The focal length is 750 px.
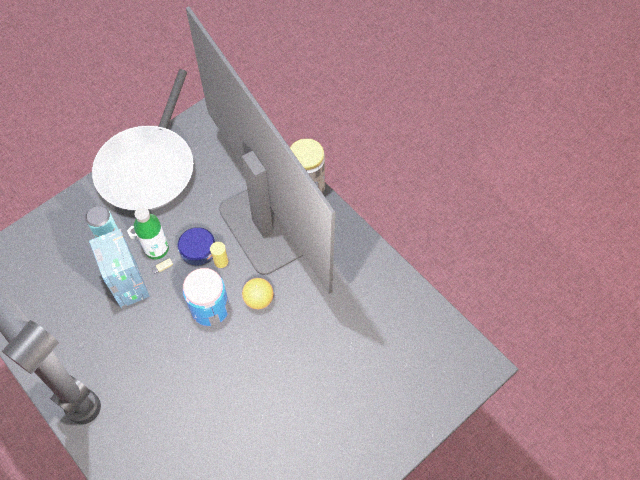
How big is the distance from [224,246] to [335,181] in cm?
124.0

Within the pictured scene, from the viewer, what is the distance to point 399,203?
2.80 m

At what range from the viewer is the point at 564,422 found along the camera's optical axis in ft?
7.94

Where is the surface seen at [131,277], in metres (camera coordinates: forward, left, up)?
(1.567, 0.396, -0.079)

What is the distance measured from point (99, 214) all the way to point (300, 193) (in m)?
0.52

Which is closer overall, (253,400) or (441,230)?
(253,400)

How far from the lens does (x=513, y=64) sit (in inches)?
122.68

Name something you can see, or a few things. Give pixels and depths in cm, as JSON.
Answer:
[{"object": "bottle", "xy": [150, 234], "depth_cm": 161.6}, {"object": "box", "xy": [119, 268], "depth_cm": 152.9}]

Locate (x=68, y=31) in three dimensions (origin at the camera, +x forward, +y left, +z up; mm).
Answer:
(3197, 1078, 893)

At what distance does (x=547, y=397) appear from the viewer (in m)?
2.46

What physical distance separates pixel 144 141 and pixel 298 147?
1.401 feet

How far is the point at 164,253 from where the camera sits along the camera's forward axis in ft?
5.62

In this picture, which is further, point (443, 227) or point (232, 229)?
point (443, 227)

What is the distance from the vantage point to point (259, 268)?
5.565 feet

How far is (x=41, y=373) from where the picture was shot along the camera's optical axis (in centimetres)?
115.4

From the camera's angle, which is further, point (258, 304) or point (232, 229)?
point (232, 229)

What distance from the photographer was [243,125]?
1.49 meters

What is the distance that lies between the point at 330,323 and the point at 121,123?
5.531 ft
